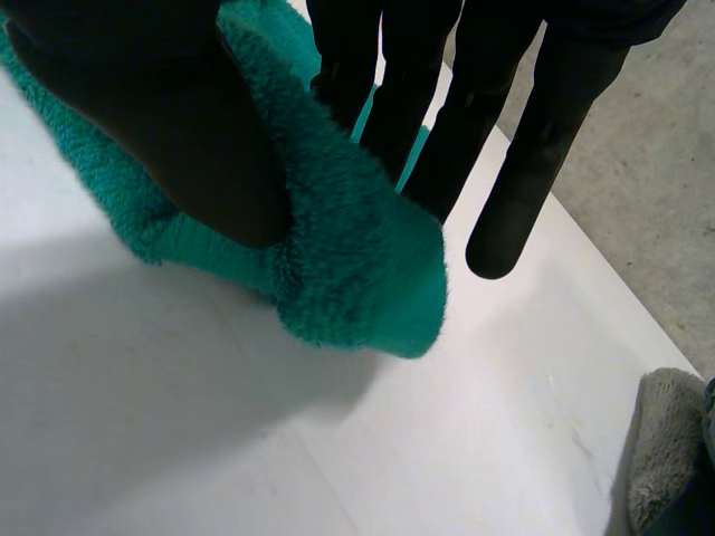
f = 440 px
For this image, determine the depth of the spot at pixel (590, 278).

0.459 m.

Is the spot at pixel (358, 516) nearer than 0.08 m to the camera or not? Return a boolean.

False

